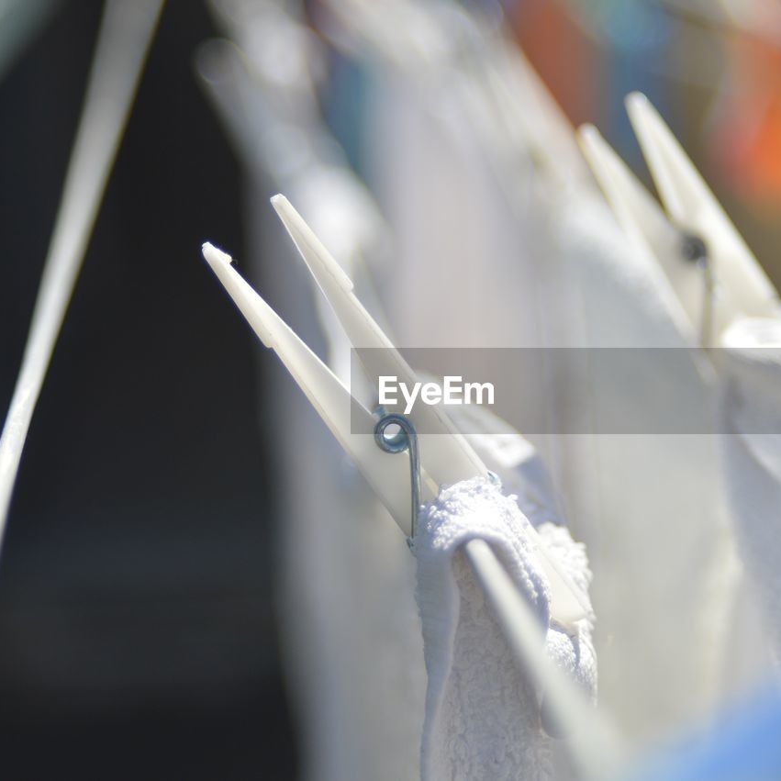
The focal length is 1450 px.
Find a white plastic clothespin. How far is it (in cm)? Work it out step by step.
Pixel: (345, 407)
Endpoints: (211, 244), (567, 629)
Size in pixels = sqrt((567 - 211)^2 + (629 - 244)^2) = 524 px
Real size ≈ 7.0 cm
Distance from the camera = focal length * real size / size in pixels = 1450 * 7.0 / 524 = 19.4 cm
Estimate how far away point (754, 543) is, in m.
0.22
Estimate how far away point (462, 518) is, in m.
0.18
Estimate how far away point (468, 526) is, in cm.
18.1
